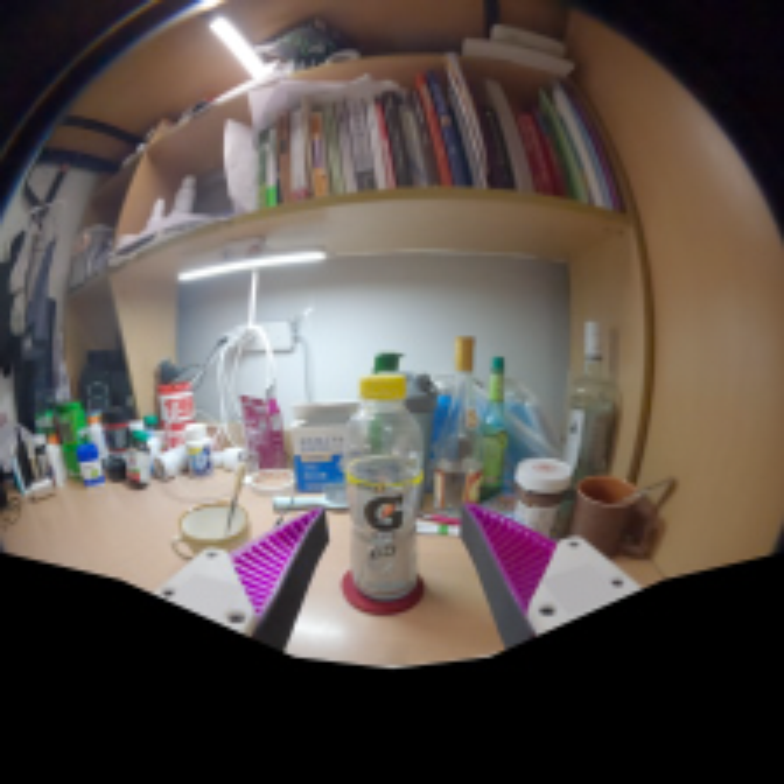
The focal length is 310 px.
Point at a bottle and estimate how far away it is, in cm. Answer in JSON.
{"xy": [383, 456], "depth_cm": 23.9}
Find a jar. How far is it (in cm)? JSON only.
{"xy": [540, 484], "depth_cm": 34.4}
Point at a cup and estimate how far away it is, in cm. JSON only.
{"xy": [201, 526], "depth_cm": 30.7}
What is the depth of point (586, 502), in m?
0.314
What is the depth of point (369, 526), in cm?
25.2
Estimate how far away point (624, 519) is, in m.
0.285
